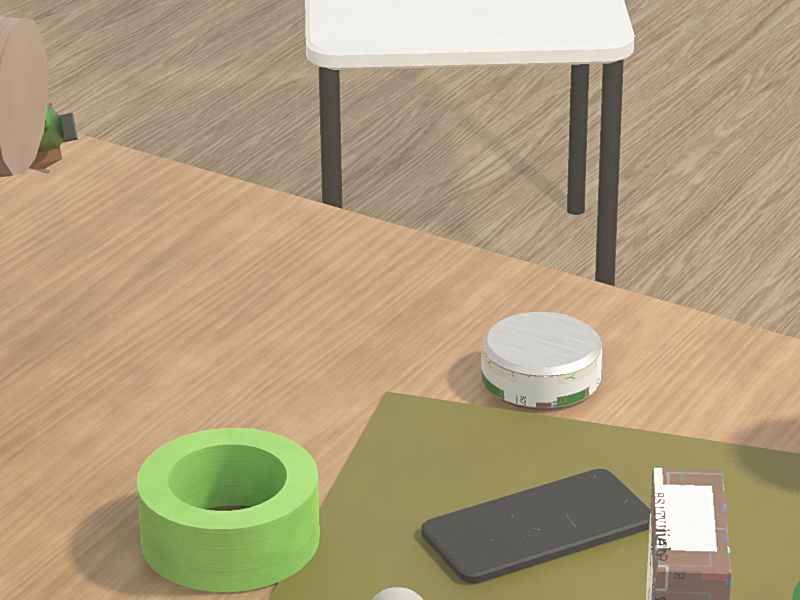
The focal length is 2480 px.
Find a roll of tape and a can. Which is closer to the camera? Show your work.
Roll of tape: pixel (228, 536), depth ≈ 153.2 cm
Can: pixel (541, 360), depth ≈ 172.8 cm
Compare the depths: 153.2 < 172.8
Closer to the camera: roll of tape
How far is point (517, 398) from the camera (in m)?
1.732
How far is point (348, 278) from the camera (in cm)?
190.2
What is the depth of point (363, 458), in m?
1.683
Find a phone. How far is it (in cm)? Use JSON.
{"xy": [536, 525], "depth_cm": 159.8}
